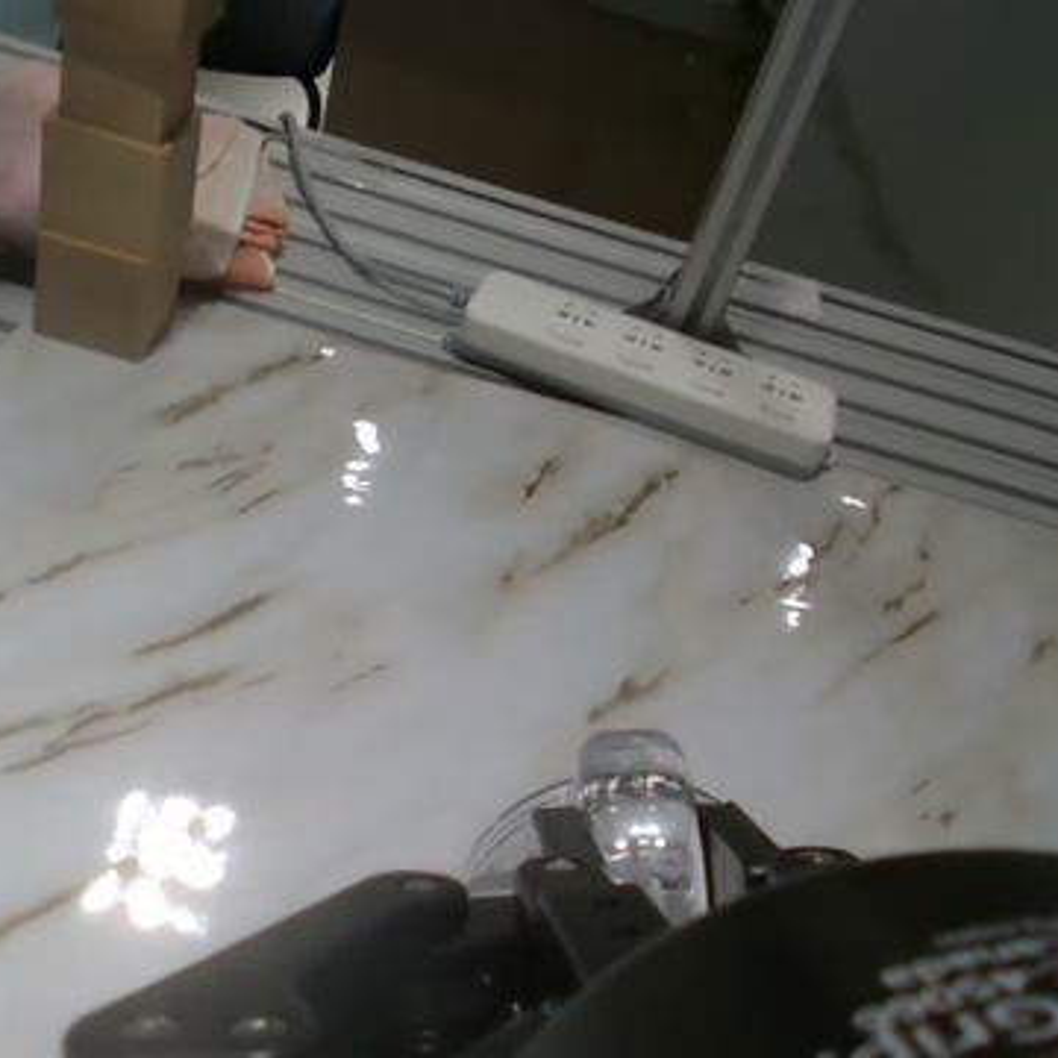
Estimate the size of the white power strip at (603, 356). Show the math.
Physical size ≈ 21.8 cm
Endpoints: (469, 309), (832, 438)
Apparent size = √((832 - 469)² + (438 - 309)²) = 385 px
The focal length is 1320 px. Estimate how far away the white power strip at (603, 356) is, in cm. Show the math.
Distance = focal length · physical size / apparent size = 1320 · 21.8 / 385 = 74.7 cm
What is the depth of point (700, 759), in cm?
57.1
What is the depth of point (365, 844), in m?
0.499
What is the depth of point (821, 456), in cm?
74.6
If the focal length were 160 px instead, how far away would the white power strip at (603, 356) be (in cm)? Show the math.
Distance = focal length · physical size / apparent size = 160 · 21.8 / 385 = 9.1 cm
